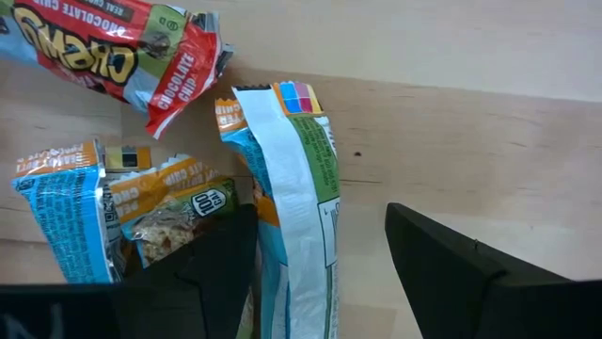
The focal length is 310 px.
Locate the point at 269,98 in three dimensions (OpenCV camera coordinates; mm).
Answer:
(-8, -20, 87)

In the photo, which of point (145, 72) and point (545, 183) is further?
point (545, 183)

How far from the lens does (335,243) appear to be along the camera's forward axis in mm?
91

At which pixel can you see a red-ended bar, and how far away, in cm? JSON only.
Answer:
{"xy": [123, 47], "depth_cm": 8.1}

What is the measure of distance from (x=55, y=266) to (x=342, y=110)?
5.32 inches

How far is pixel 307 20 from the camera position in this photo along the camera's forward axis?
97 mm

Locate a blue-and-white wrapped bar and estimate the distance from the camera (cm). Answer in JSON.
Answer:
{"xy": [296, 217], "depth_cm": 8.5}

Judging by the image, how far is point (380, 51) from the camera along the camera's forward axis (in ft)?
0.321

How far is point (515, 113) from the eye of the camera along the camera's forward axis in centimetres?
10.0

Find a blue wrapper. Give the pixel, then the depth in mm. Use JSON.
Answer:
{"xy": [71, 212], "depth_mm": 97}

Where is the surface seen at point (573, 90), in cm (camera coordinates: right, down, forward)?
(8.7, -2.4, 9.6)

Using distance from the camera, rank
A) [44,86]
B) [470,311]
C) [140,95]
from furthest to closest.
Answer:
[44,86] → [140,95] → [470,311]

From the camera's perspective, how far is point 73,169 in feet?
0.334

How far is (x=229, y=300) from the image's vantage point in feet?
0.249

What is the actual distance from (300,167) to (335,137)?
27 millimetres

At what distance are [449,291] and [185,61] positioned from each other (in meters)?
0.091

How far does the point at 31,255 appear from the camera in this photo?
0.128m

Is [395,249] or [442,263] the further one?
[395,249]

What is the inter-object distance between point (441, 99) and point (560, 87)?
0.120ft

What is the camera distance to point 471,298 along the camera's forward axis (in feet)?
0.212
